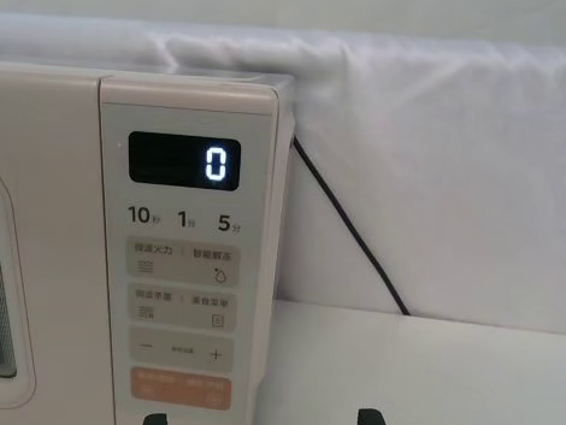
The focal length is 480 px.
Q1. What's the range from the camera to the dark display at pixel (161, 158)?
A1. Approx. 22.5 cm.

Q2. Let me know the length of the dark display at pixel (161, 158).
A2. Approx. 5.3 cm.

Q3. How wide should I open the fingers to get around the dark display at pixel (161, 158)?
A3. Approx. 2.3 cm.

